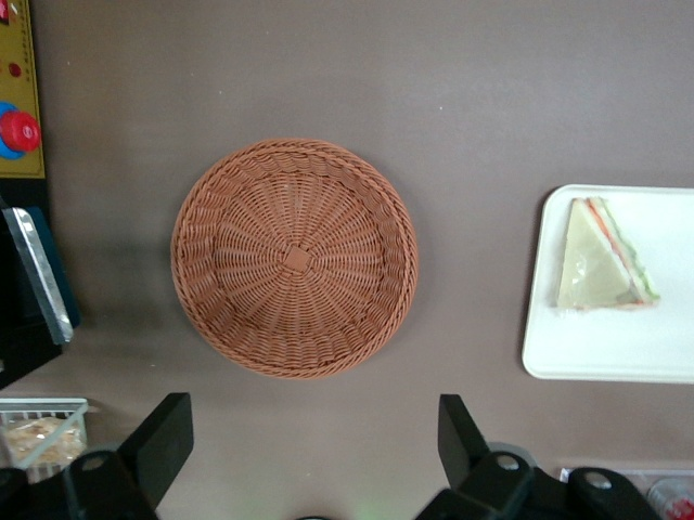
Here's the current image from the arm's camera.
### Quick one: the point at x=510, y=411 nearer the lens than the point at x=322, y=199? Format: JSON
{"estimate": false}

### If you measured straight from the bare basket at x=294, y=257 to the point at x=307, y=246 with a ruler, what would you get, in mm? Format: JSON
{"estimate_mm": 22}

### Could you estimate how far the point at x=509, y=37 is from the camera, in mm? Format: JSON
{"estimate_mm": 487}

### Find any tray. Give the pixel, then the depth in mm. Format: JSON
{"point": [608, 358], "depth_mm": 580}

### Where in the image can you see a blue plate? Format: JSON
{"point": null}

